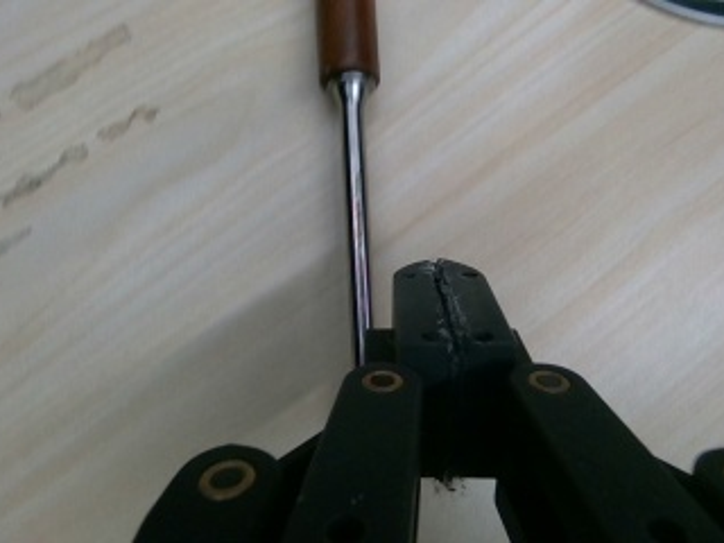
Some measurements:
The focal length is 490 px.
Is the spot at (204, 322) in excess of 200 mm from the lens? No.
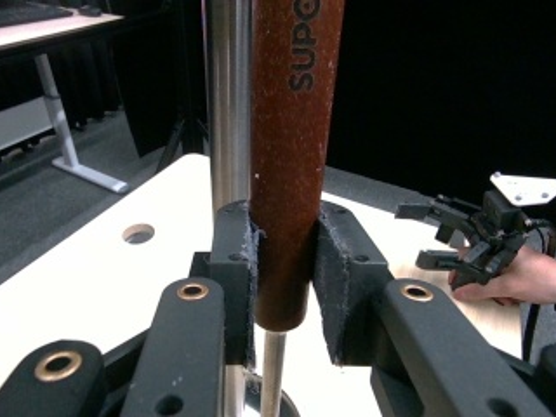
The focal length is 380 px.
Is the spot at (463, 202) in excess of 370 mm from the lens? Yes.
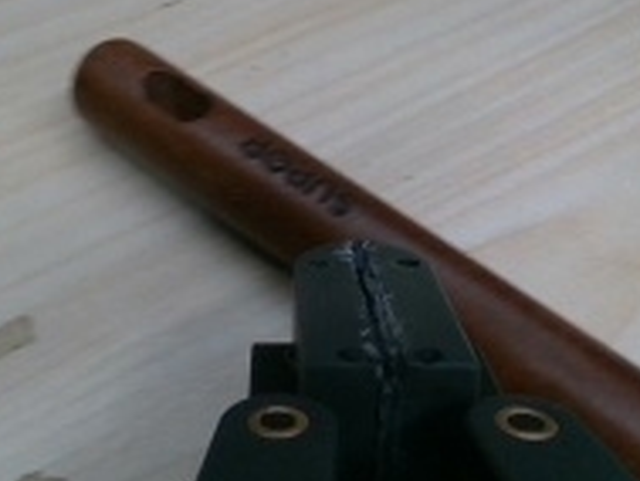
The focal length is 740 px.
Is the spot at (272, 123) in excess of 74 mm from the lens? Yes.
